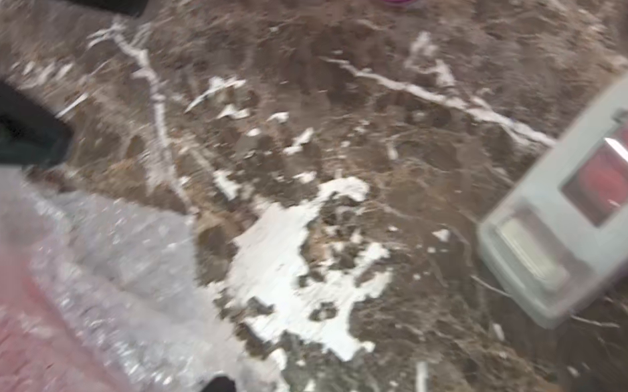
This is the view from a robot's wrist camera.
Can you tell me whether the spot at pixel (x=67, y=161) or the spot at pixel (x=388, y=95) is closer to the camera? Return JSON. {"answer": "spot at pixel (x=388, y=95)"}
Depth reading at the spot at pixel (x=374, y=10) in cm? Roughly is fine. Return JSON. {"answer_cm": 29}
Work out how far the spot at pixel (x=178, y=48) is from the camera's viewpoint. Measure in cm. Roughly is fine. Return JSON. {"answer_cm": 35}
Please tell me the depth of the spot at pixel (x=548, y=99) as seen from the camera. Measure in cm. Roughly is fine. Return JSON. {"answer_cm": 23}
Quick one: depth of the spot at pixel (x=583, y=9) in cm? Roughly is fine. Return JSON. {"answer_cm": 23}
How far away from the viewer does the spot at pixel (x=243, y=308) sit in cm? Roughly is fine. Return JSON. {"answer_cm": 26}
distance the spot at pixel (x=583, y=9) and the spot at pixel (x=67, y=161)
Measure in cm. Roughly is fine. Return JSON. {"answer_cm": 36}
